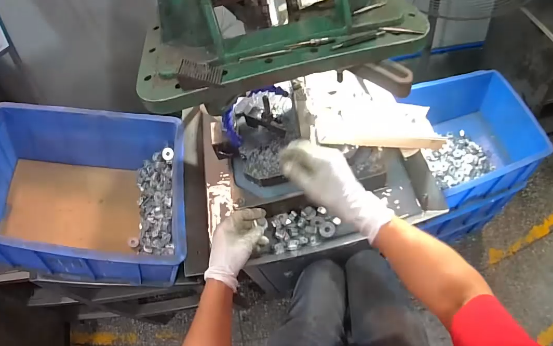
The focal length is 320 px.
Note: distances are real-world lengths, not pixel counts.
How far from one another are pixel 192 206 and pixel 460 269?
487mm

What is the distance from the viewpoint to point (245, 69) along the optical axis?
0.344 m

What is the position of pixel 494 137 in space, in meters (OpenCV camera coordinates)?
(0.770, -0.106, 0.931)

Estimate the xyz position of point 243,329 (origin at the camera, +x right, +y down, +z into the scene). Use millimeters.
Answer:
(-127, 618, 1143)

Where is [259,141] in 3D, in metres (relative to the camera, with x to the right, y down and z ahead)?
(-0.033, -0.059, 0.609)

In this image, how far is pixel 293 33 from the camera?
350mm

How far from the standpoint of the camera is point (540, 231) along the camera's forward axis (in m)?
1.083

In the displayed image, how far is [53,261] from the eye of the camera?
21.84 inches

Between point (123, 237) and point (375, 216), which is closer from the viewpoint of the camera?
point (375, 216)

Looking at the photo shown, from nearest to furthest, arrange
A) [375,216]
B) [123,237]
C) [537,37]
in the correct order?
[375,216], [123,237], [537,37]

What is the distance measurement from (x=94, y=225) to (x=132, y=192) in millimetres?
141

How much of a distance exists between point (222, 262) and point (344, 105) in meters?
0.386

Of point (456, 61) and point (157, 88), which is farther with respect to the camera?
point (456, 61)

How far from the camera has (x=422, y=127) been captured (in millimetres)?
621

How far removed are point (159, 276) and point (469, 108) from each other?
1.102 meters

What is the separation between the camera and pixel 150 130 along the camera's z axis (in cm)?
73.3

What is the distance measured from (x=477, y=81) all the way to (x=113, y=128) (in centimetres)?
111.7

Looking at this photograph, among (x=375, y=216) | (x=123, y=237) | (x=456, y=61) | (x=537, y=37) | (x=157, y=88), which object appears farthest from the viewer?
(x=456, y=61)

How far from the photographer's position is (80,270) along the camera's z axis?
1.926ft

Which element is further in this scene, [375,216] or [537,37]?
[537,37]

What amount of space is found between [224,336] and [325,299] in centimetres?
29.1

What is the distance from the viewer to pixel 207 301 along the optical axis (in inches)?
17.58

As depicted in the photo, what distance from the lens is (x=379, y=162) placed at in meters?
0.581
